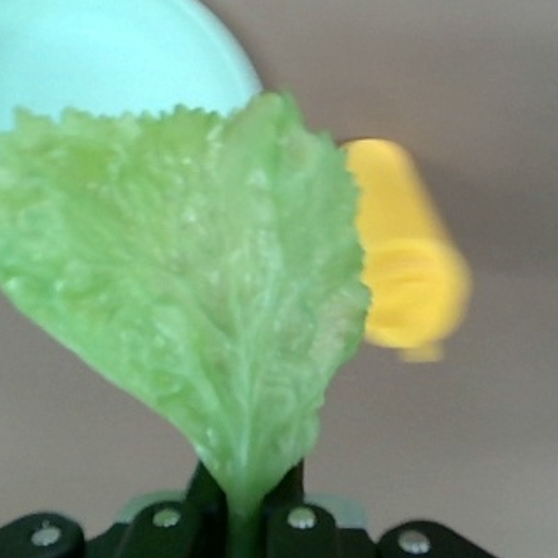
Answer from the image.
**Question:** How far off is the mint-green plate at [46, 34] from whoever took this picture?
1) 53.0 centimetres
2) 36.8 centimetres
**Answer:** 2) 36.8 centimetres

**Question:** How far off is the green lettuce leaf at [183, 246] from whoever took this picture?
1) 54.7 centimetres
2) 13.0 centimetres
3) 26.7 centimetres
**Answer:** 2) 13.0 centimetres

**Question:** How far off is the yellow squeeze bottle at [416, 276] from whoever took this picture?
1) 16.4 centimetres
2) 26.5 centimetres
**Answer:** 2) 26.5 centimetres

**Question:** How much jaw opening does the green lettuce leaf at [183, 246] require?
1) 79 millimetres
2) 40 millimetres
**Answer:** 1) 79 millimetres

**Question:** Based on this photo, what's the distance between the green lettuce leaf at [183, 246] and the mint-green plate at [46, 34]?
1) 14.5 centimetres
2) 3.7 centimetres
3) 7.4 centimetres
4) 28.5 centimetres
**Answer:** 4) 28.5 centimetres

